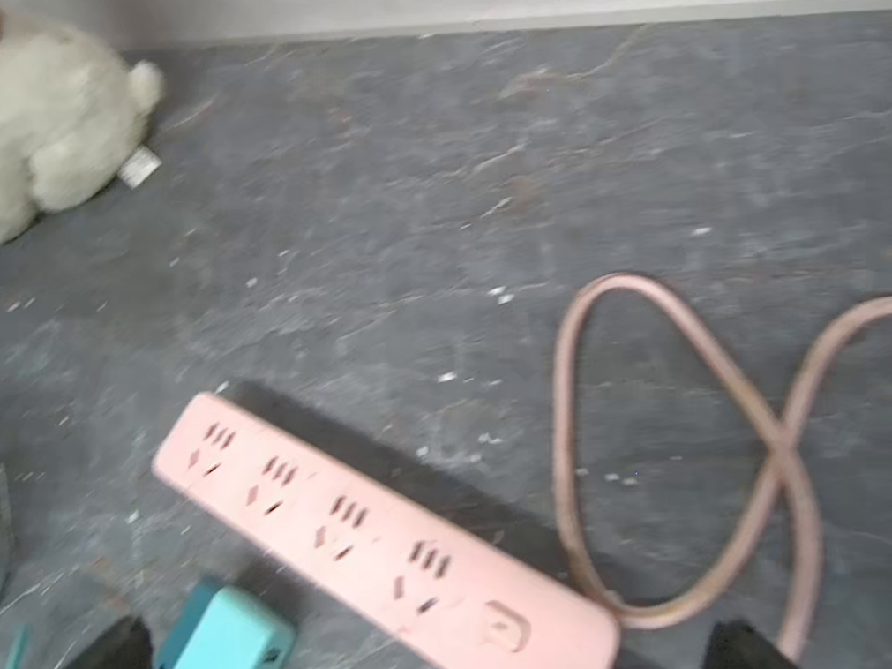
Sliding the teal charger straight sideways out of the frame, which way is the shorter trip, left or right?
left
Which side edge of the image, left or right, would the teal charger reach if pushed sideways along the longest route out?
right
